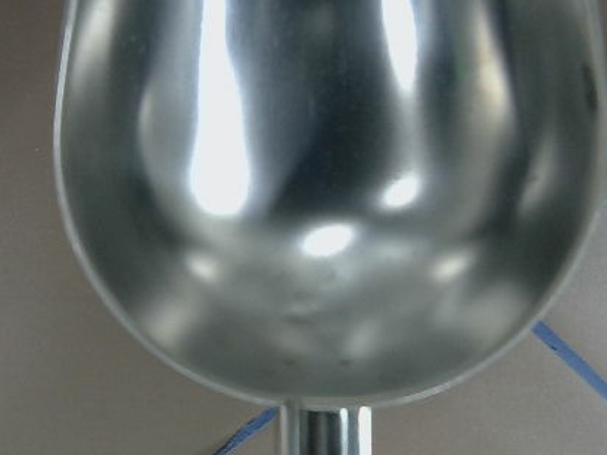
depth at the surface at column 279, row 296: 12.8cm
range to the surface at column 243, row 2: 13.1cm
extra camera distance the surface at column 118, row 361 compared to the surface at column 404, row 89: 27.6cm
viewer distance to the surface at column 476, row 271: 13.4cm
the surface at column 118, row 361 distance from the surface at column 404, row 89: 32.5cm
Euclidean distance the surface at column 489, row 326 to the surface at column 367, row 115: 4.8cm
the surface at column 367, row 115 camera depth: 13.4cm
